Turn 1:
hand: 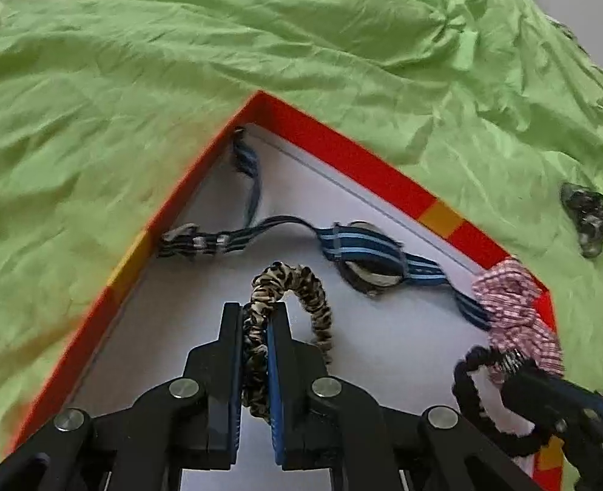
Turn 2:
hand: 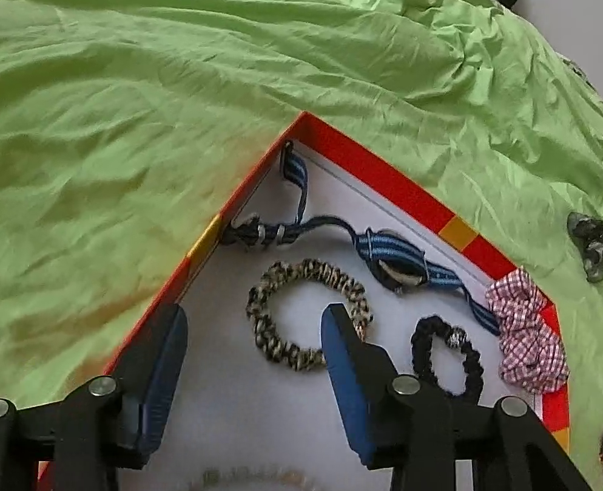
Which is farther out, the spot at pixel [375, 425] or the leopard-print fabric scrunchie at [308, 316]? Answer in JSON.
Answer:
{"result": "leopard-print fabric scrunchie at [308, 316]"}
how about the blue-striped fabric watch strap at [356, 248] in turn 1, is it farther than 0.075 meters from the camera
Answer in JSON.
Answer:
{"result": true}
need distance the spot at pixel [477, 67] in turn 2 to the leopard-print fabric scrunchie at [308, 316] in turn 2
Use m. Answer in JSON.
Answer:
{"result_m": 0.437}
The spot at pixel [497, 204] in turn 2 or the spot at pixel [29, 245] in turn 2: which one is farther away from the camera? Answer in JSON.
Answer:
{"result": "spot at pixel [497, 204] in turn 2"}
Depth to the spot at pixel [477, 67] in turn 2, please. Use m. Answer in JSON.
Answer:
{"result_m": 0.424}
